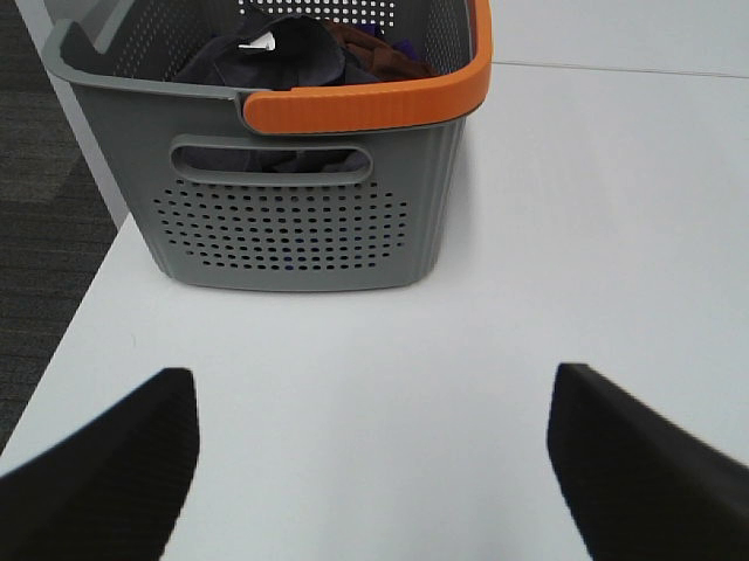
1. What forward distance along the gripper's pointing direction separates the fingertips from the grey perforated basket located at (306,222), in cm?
About 27.1 cm
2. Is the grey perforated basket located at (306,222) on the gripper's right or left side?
Left
